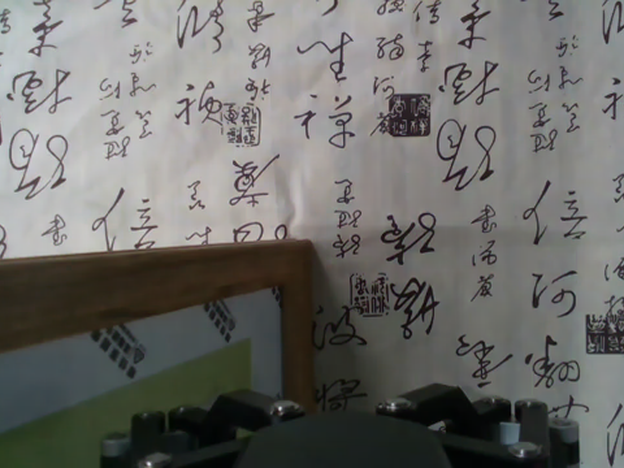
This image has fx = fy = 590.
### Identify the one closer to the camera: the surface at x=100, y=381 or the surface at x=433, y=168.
surface at x=100, y=381

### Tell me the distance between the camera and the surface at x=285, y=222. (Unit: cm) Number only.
42.6

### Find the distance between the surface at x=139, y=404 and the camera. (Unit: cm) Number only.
26.0

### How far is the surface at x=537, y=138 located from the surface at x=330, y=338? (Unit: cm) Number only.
20.9

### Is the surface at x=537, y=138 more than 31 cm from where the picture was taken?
Yes

